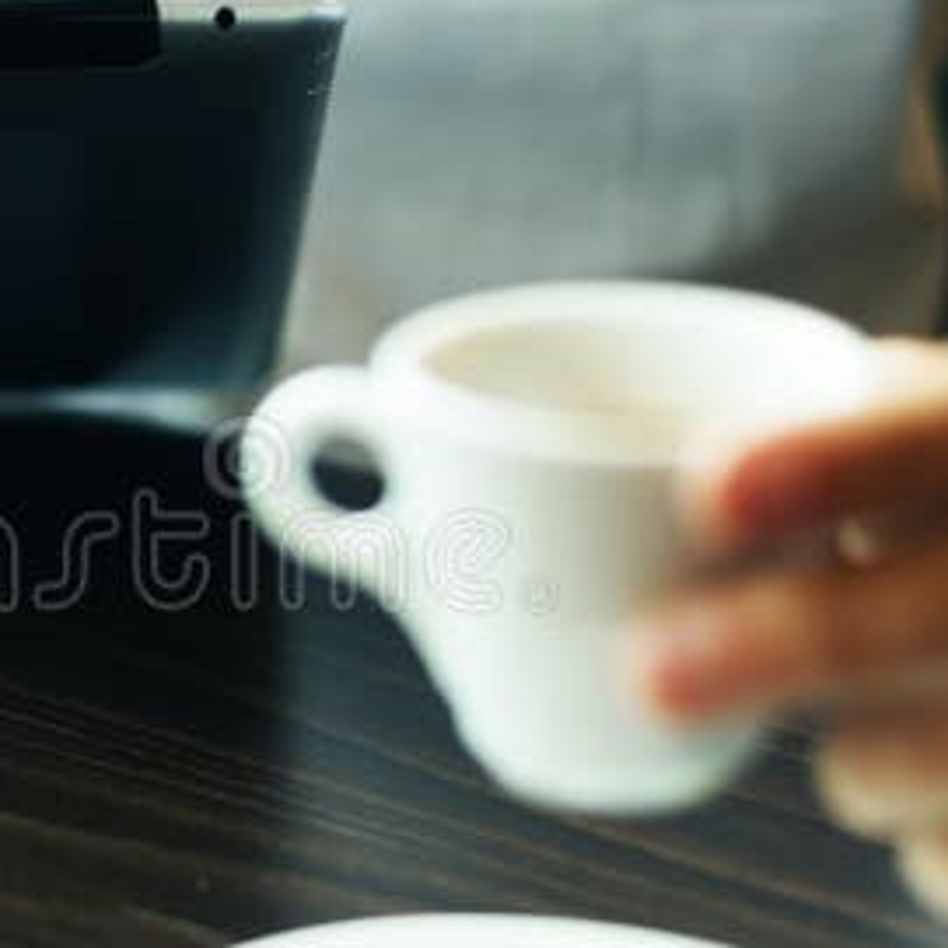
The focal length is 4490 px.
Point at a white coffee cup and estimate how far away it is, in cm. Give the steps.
Location: (547, 501)
Edges: (456, 725), (652, 285)
Size in pixels = sqrt((652 - 456)^2 + (725 - 285)^2) = 482 px
True size ≈ 7.0 cm
Depth = focal length * true size / size in pixels = 4490 * 7.0 / 482 = 65.2 cm
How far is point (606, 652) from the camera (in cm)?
64.9
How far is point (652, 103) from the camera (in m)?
1.18
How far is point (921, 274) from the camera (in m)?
1.24
